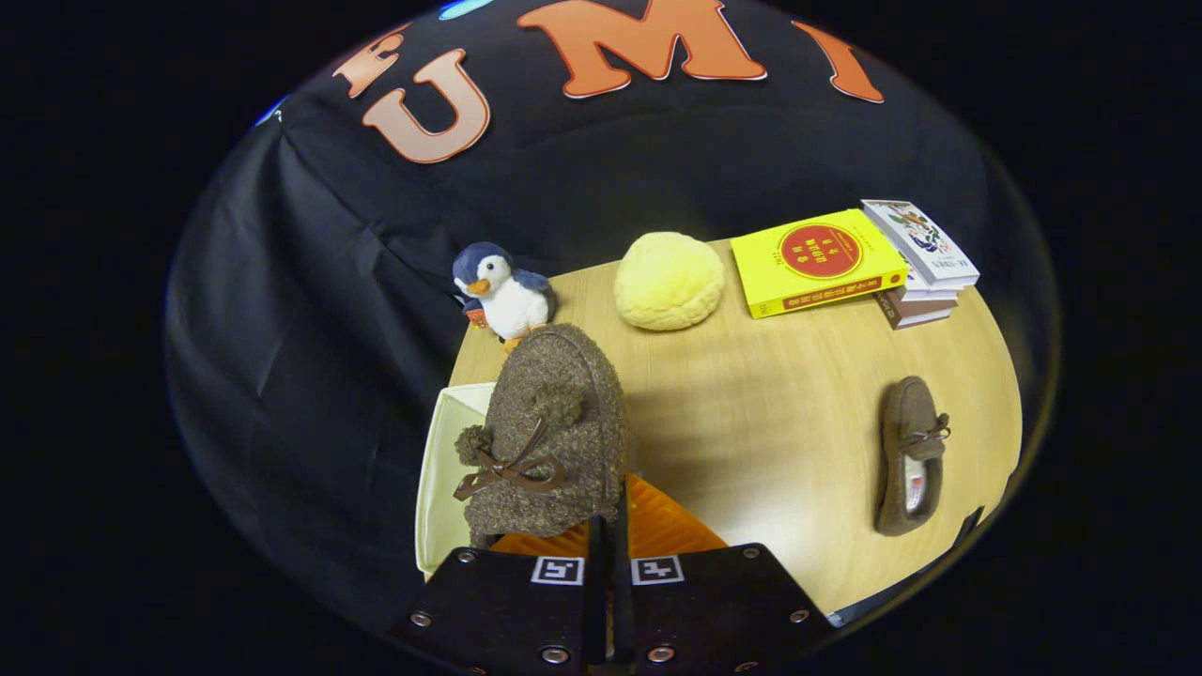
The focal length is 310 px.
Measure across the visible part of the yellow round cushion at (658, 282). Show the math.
Physical size ≈ 16.5 cm
Opposite edges: (613, 282), (726, 282)
Size in the image = 726 − 613 = 113 px
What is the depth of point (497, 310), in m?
0.508
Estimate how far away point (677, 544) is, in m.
0.080
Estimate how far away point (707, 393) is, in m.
0.406
